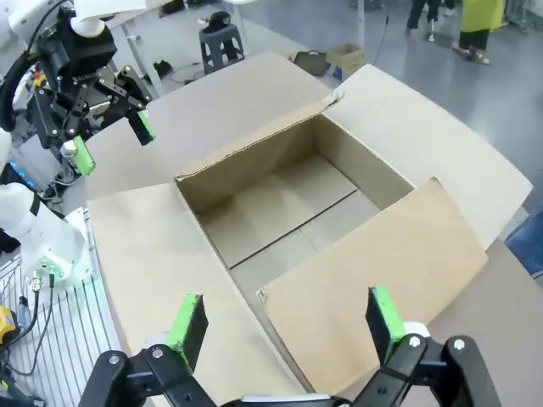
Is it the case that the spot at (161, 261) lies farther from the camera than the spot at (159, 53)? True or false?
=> False.
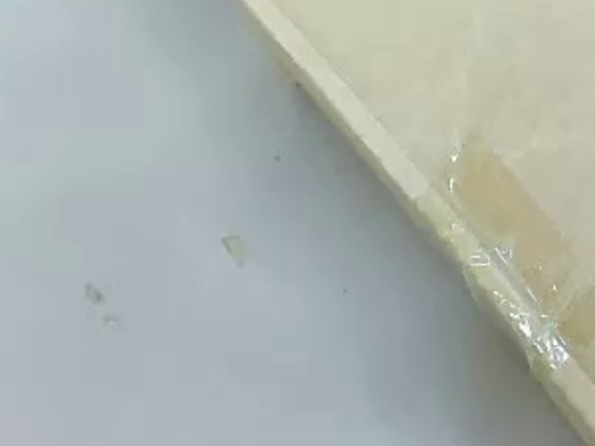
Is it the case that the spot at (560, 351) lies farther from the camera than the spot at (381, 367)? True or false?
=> False.
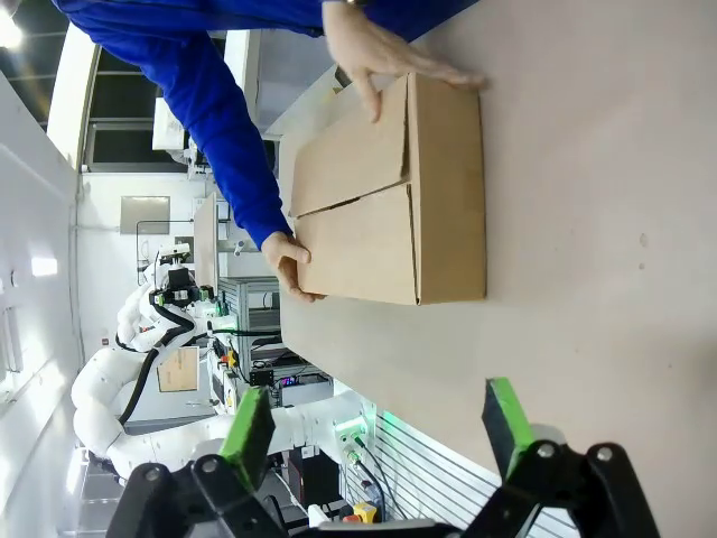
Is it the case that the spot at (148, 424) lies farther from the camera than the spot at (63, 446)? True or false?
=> True.
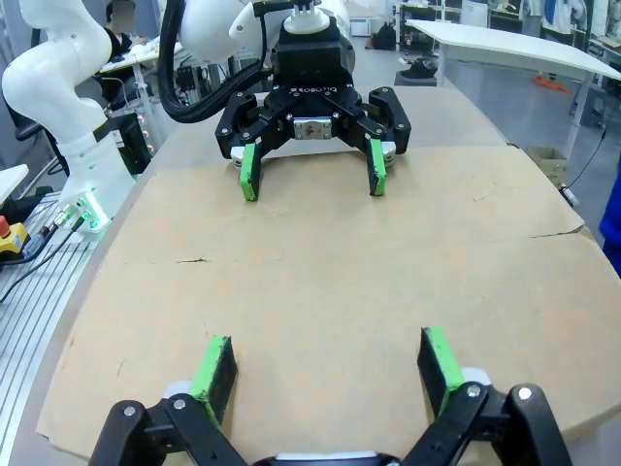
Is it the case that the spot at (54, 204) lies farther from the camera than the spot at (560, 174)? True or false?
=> False.
